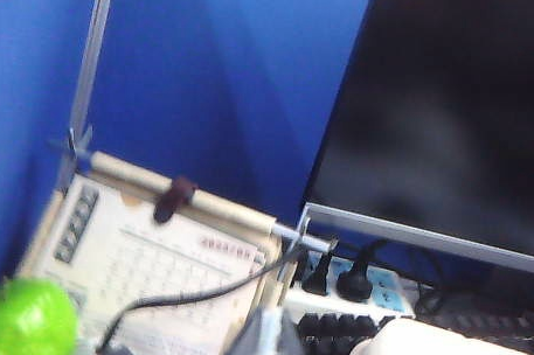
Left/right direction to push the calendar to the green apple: left.
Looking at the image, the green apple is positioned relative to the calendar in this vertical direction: down.
